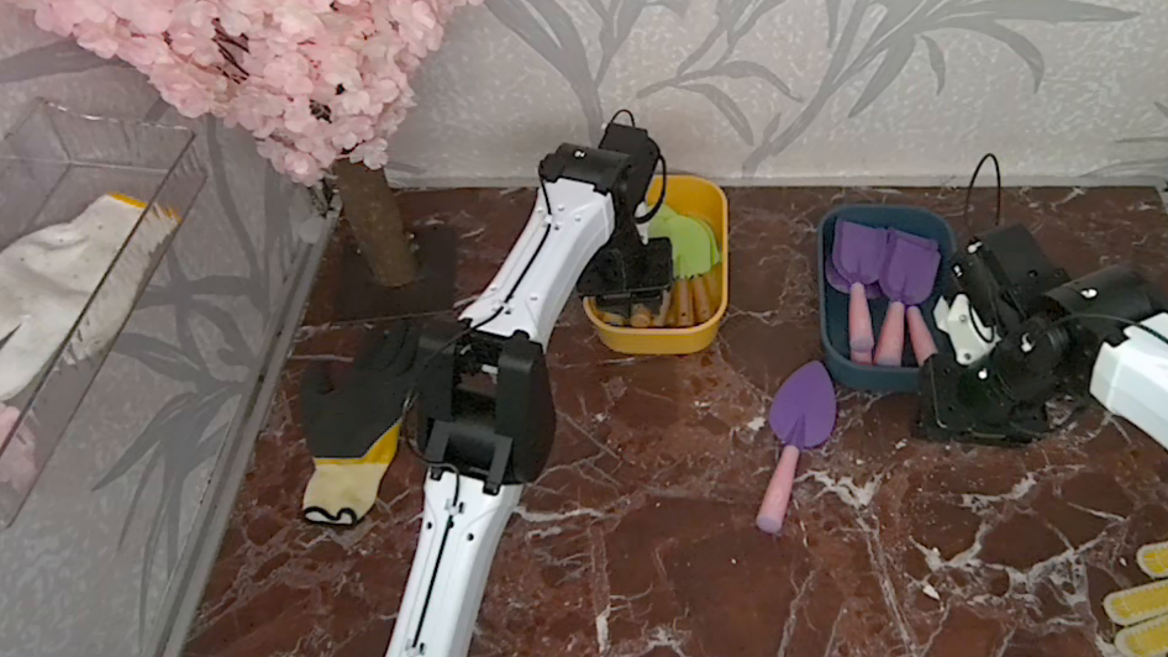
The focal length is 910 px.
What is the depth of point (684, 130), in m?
1.203
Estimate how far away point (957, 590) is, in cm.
88.6
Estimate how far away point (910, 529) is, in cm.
92.6
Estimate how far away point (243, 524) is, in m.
0.931
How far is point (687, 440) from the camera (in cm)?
99.2
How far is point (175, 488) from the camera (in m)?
0.960
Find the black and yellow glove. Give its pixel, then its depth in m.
(340, 361), 1.057 m
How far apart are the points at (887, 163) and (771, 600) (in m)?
0.628
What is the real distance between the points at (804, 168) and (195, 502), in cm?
83.7
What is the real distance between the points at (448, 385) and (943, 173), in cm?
82.1
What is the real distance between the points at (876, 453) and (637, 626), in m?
0.308
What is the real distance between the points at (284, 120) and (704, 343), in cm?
48.9
